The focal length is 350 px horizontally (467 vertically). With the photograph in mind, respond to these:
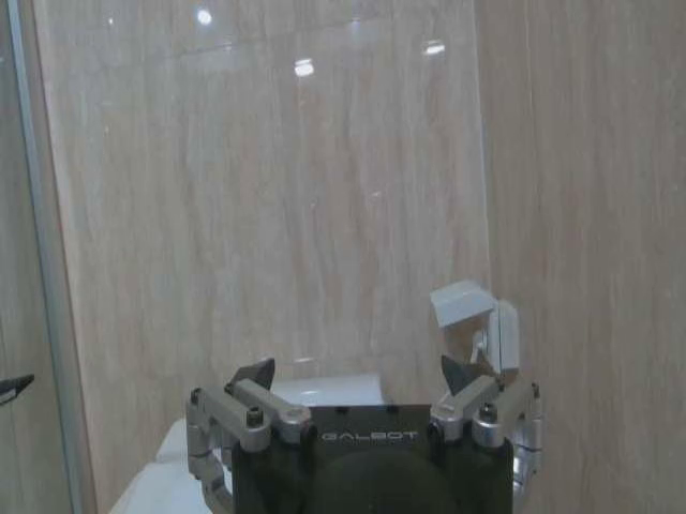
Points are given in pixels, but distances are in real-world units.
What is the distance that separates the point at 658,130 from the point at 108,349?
1.09 m

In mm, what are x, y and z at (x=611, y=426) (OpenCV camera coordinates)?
(323, 151, 419)

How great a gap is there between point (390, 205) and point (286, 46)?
0.36 meters

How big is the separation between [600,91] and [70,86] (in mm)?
1088

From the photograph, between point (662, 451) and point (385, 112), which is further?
point (385, 112)

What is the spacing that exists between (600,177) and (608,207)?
0.03 m

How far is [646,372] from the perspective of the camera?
0.36 m

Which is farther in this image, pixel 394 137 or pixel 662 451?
pixel 394 137

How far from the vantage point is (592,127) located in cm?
41.5

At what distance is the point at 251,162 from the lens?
2.701 feet

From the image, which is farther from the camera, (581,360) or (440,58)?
(440,58)

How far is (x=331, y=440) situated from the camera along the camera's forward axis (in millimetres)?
128

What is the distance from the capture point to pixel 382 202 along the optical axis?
80.8 centimetres

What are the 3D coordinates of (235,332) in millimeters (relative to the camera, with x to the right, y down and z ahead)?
(-268, 131, 854)

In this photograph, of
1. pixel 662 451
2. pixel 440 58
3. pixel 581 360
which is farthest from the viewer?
pixel 440 58

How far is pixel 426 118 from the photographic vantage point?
2.585 ft

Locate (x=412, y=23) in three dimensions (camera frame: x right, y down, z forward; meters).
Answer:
(0.150, -0.398, 0.778)

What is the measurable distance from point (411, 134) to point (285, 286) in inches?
15.50

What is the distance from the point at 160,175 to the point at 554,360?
0.88 metres

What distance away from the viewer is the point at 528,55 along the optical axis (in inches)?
21.76

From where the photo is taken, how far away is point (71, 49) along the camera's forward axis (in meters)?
0.85

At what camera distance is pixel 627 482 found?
40.0cm

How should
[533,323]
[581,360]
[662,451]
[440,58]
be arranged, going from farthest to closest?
1. [440,58]
2. [533,323]
3. [581,360]
4. [662,451]
